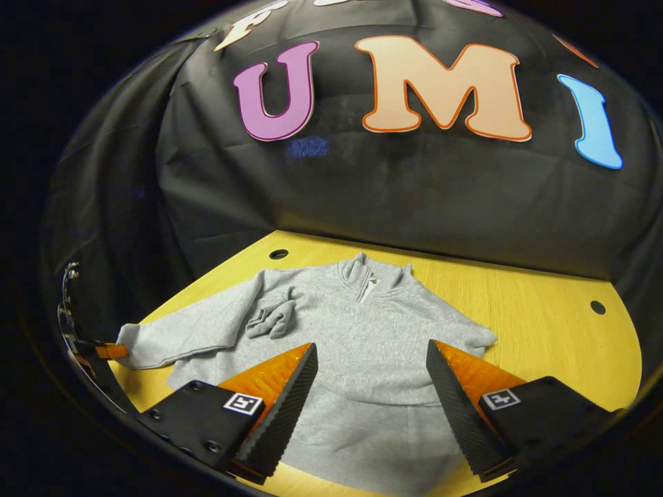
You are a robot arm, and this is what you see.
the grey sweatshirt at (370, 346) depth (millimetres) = 294
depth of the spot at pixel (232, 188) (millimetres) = 655
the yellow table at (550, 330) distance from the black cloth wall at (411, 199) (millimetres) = 427
